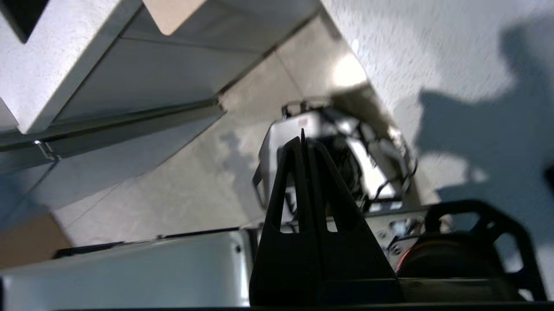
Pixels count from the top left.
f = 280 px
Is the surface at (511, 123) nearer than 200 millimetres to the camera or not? no
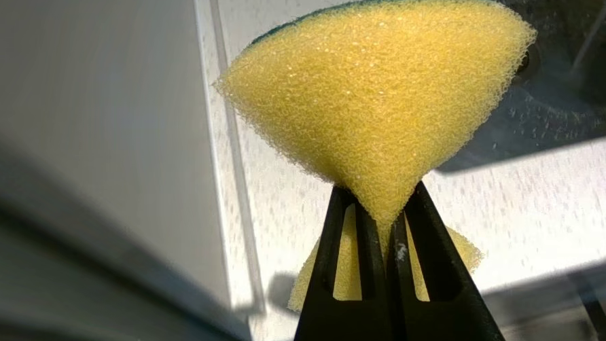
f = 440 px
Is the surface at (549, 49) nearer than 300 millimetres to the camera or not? no
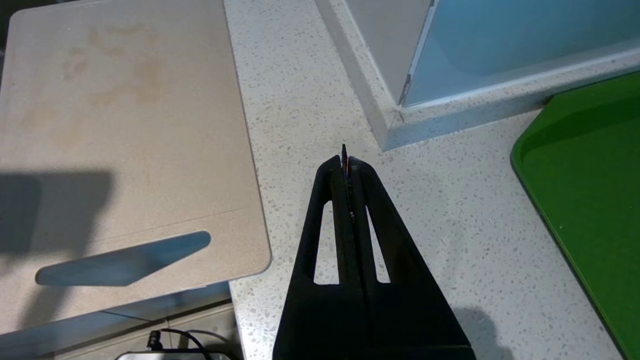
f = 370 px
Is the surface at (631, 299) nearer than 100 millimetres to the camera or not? no
